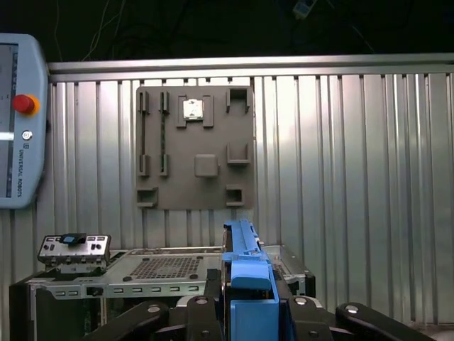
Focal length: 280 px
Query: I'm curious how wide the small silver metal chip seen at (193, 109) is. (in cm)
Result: 3.4 centimeters
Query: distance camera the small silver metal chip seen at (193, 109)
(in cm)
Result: 48.0 centimeters
